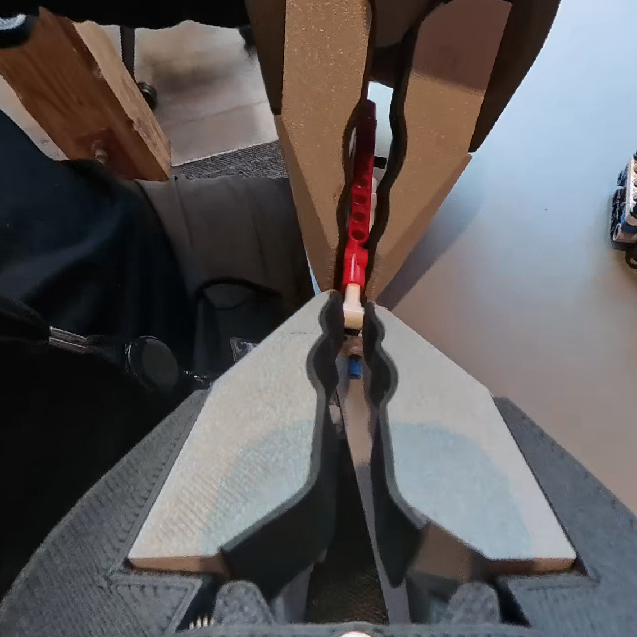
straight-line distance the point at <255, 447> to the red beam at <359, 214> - 10 cm
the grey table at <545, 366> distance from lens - 17 cm
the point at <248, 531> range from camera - 7 cm
